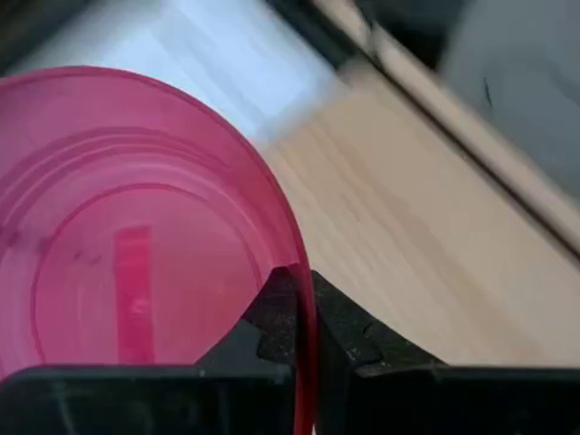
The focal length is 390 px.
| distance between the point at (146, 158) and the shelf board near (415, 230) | 15.0 centimetres |
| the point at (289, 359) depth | 6.1 centimetres |
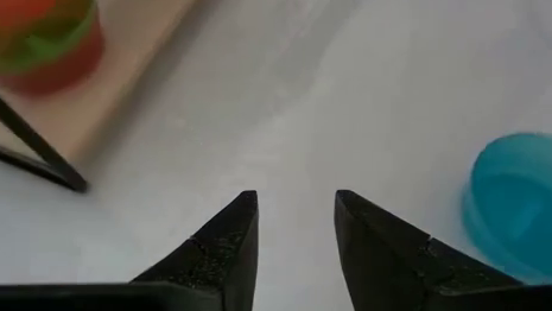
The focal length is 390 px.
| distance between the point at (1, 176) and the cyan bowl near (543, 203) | 48.5 centimetres |
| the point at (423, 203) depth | 34.1 centimetres |
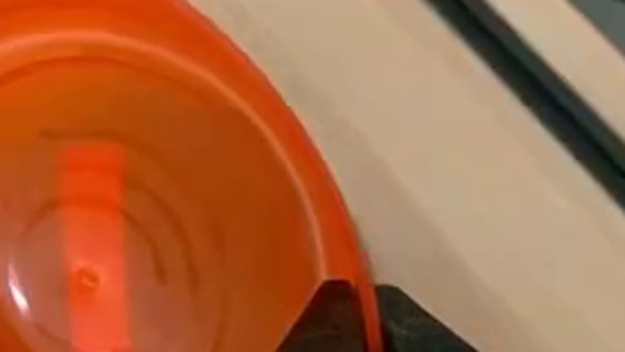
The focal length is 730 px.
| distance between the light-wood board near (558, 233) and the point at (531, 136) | 2.8 centimetres |
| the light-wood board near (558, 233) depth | 20.2 centimetres |
